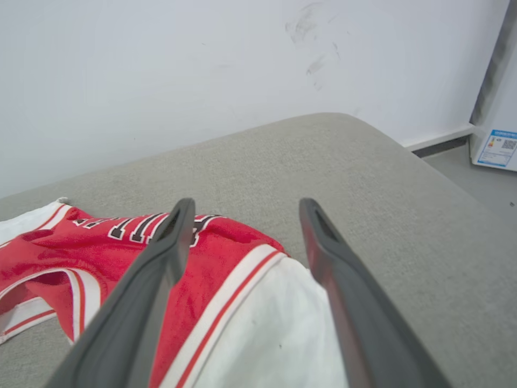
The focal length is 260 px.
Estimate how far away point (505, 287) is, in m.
0.19
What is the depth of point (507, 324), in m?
0.17
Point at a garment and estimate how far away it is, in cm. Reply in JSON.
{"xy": [42, 263], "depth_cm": 22.8}
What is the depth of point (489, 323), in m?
0.17
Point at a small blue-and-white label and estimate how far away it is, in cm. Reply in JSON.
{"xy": [501, 144], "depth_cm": 71.3}
